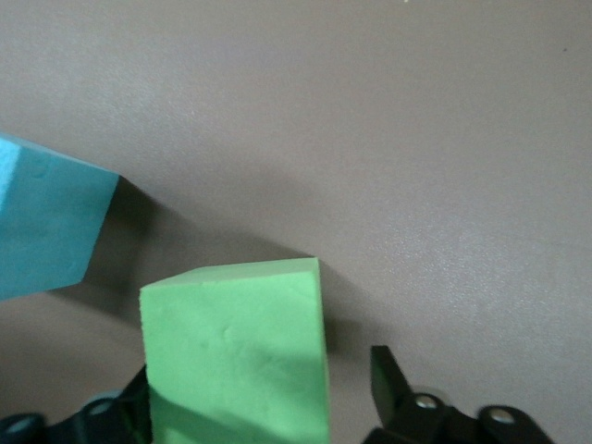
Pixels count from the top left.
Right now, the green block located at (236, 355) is 5 centimeters from the gripper tips.
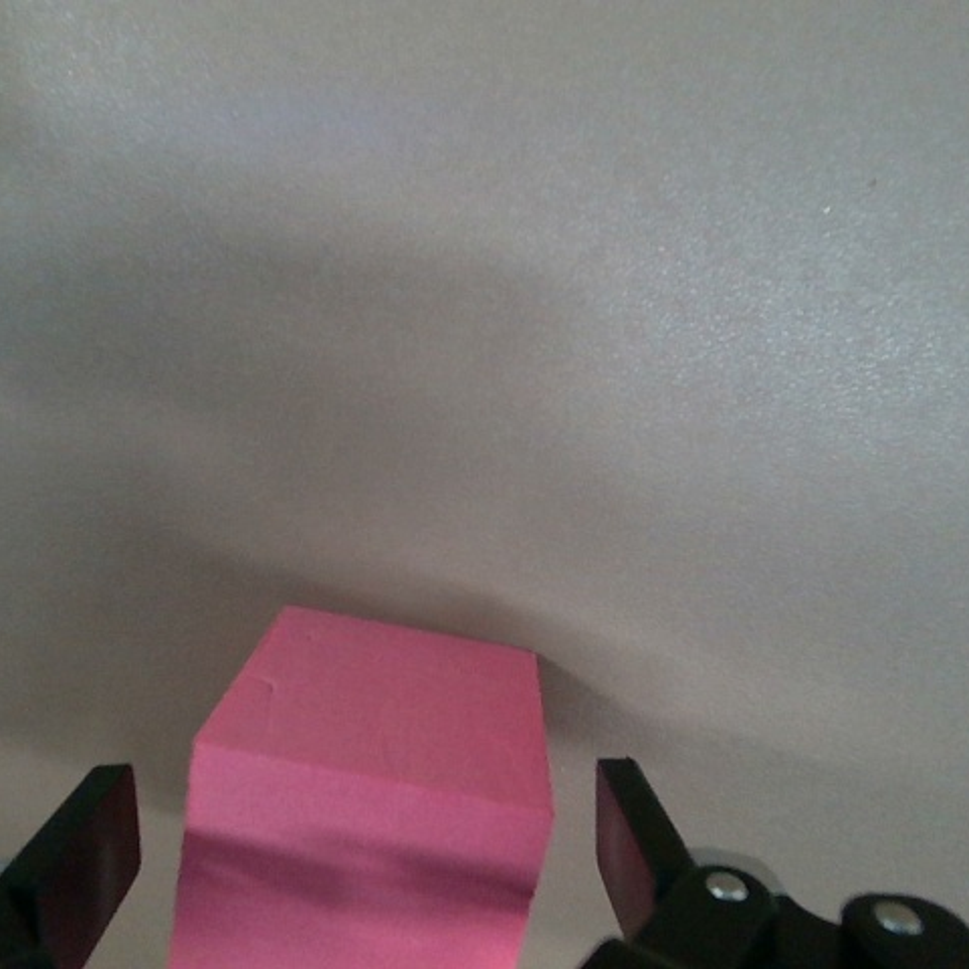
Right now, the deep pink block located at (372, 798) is 4 centimeters from the gripper tips.
